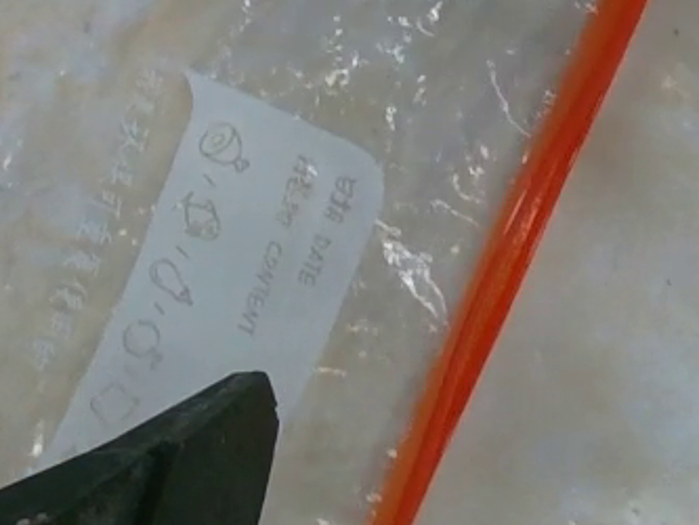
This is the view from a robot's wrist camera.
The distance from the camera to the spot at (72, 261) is 24.5 centimeters.
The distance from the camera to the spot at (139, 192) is 24.2 centimeters.
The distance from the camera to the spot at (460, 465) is 23.0 centimeters.
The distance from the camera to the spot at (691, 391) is 22.1 centimeters.
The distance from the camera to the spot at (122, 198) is 24.3 centimeters.
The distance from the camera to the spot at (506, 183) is 22.9 centimeters.
